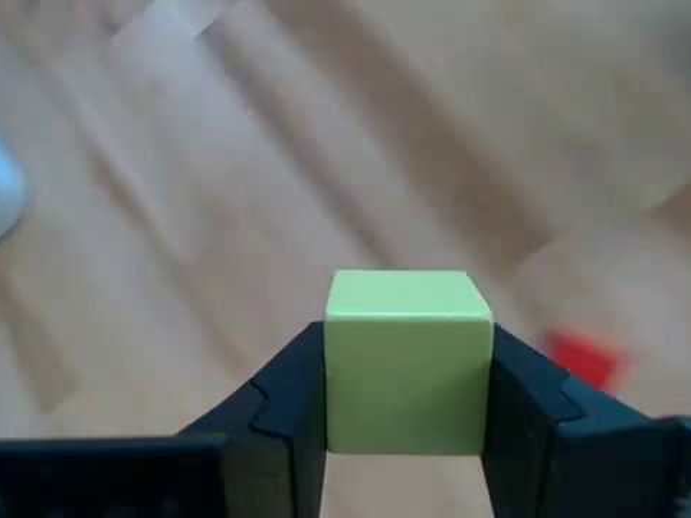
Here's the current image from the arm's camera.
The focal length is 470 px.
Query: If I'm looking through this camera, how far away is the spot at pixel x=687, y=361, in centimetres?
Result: Estimated at 22.7 centimetres.
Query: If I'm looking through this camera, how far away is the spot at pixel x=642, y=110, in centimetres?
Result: Estimated at 24.3 centimetres.
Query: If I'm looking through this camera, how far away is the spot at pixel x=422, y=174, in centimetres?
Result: Estimated at 25.9 centimetres.
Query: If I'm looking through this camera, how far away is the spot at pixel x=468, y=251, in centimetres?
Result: Estimated at 25.0 centimetres.
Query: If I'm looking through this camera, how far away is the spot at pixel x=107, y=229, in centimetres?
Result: Estimated at 28.7 centimetres.
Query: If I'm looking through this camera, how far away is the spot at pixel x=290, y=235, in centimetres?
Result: Estimated at 26.8 centimetres.
